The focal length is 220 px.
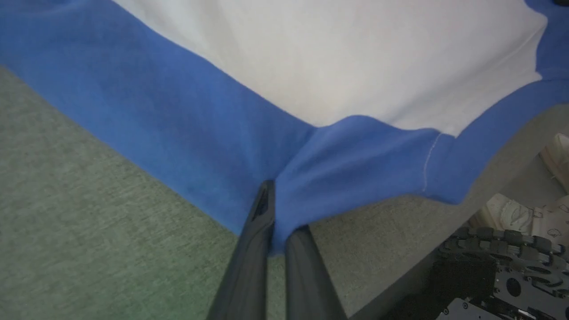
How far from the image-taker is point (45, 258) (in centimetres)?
8.5

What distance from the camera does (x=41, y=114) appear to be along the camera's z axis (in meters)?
0.100

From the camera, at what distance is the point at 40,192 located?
95 mm

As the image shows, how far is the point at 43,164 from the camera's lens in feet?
0.320
